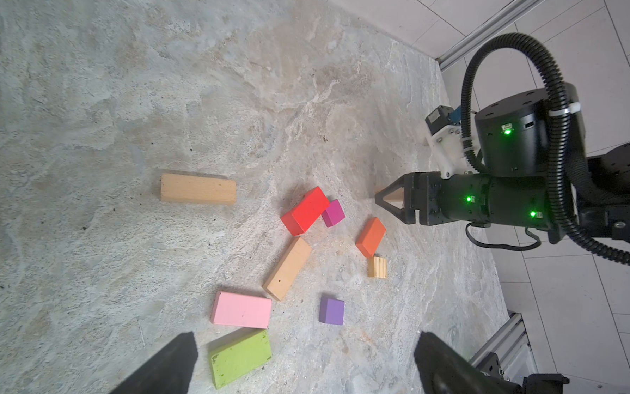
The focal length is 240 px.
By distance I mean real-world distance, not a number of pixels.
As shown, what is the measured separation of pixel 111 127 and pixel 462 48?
2.919 ft

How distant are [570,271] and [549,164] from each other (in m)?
0.596

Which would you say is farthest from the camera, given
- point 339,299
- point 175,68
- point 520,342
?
point 520,342

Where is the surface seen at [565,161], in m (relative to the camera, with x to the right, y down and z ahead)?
(0.211, -0.027, 0.210)

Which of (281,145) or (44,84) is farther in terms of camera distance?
(281,145)

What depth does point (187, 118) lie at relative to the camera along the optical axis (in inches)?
10.87

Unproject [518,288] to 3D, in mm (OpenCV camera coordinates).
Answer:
(565, 240, 668)

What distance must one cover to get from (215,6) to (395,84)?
40.5cm

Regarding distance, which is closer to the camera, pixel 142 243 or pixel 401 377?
pixel 142 243

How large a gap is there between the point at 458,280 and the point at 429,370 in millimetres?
539

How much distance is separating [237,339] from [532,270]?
0.779 metres

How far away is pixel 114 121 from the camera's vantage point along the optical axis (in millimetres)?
233

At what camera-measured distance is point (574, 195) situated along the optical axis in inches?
8.55

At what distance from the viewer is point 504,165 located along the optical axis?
0.236 meters

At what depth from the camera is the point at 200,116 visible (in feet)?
0.937

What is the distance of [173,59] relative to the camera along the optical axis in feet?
0.931

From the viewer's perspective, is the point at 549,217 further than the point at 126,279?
Yes

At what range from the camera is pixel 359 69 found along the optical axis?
50.4 centimetres

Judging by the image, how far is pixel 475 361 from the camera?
485 millimetres

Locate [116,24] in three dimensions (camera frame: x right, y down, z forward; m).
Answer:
(-0.215, -0.175, 0.258)

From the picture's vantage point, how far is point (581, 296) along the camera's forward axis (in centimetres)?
58.0

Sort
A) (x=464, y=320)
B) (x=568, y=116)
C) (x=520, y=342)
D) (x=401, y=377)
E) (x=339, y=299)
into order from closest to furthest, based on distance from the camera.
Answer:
(x=568, y=116), (x=339, y=299), (x=401, y=377), (x=464, y=320), (x=520, y=342)

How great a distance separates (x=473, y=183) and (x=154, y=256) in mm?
358
